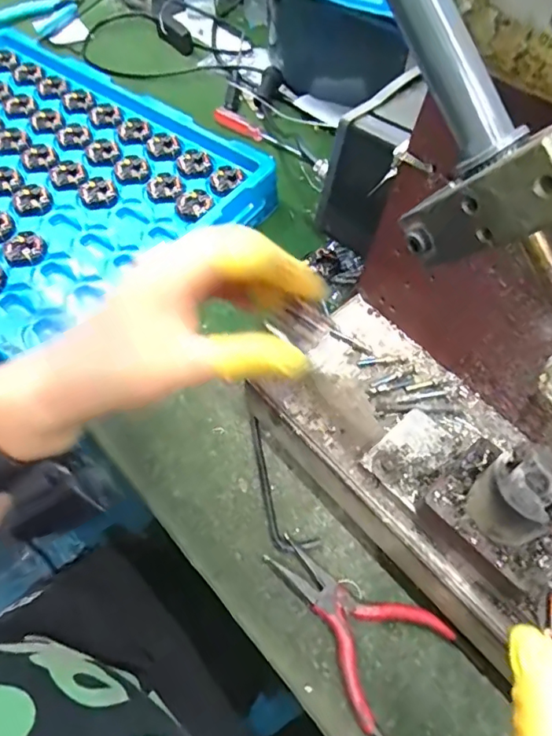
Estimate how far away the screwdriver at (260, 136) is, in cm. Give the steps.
Edges: (213, 112), (302, 154)
True size across the line of sight: about 9.9 cm
Apparent size = sqrt((302 - 213)^2 + (154 - 112)^2) = 98 px
Focal length: about 520 px
Depth = focal length * true size / apparent size = 520 * 9.9 / 98 = 52.5 cm
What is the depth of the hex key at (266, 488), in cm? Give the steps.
Edges: (250, 416), (318, 547)
True size across the line of sight: about 9.5 cm
Apparent size = sqrt((318 - 250)^2 + (547 - 416)^2) = 148 px
Depth = focal length * true size / apparent size = 520 * 9.5 / 148 = 33.4 cm
